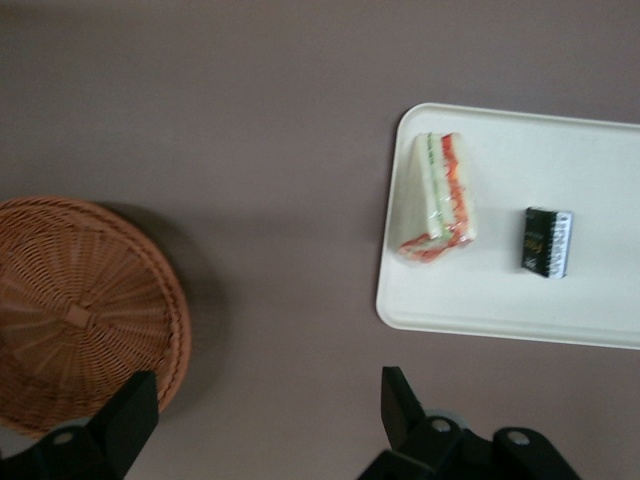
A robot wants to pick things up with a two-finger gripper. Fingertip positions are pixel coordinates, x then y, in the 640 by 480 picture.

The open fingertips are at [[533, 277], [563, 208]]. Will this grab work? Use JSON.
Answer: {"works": true}

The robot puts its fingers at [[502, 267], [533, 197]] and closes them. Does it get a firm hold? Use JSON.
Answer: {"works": false, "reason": "slips"}

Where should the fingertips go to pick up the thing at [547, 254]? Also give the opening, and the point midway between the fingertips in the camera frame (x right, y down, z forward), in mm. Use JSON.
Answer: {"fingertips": [[514, 226], [571, 255]], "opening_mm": 75, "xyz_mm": [250, -4, 438]}

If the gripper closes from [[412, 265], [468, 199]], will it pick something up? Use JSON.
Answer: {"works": false, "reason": "slips"}

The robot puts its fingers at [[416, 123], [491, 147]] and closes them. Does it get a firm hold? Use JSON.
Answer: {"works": false, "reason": "misses"}

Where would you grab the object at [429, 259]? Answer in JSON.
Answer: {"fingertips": [[398, 222], [482, 233]]}

